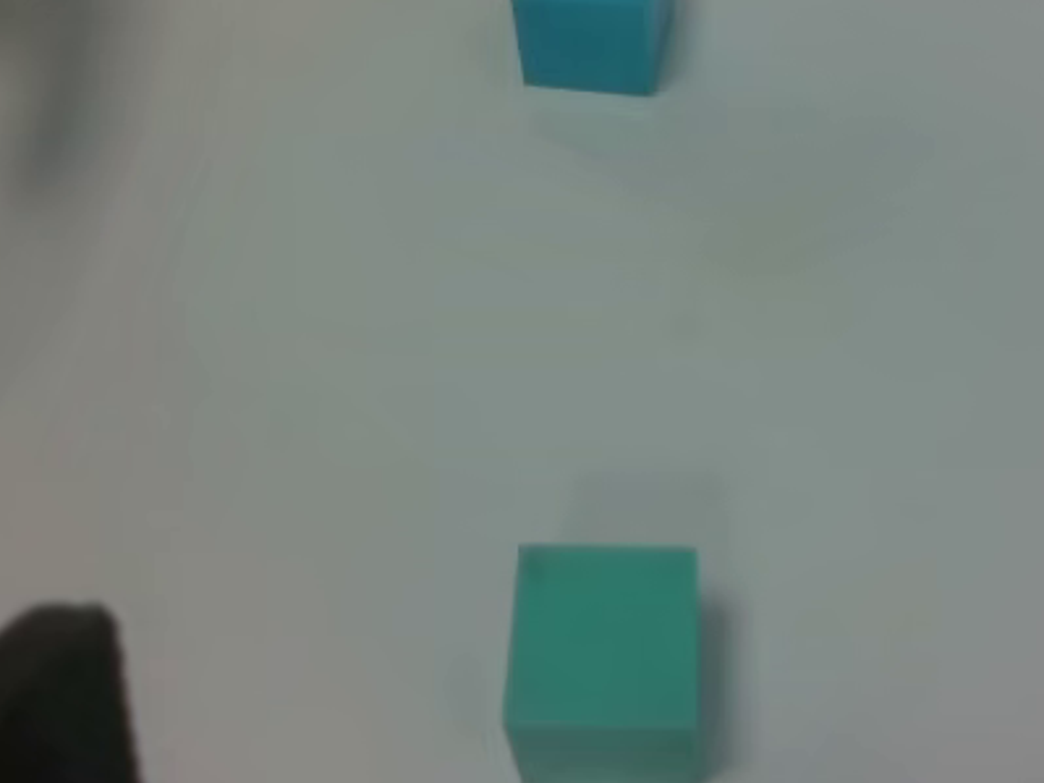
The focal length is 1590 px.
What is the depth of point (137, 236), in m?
0.42
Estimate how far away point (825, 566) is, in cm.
36.4
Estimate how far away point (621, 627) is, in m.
0.32
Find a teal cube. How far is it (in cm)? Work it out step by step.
Position in the image: (605, 650)
Opposite edges: (508, 666), (699, 666)
Apparent size = 699 − 508 = 191 px
Actual size ≈ 3.7 cm
Distance = focal length × actual size ÷ apparent size = 1590 × 3.7 ÷ 191 = 30.8 cm
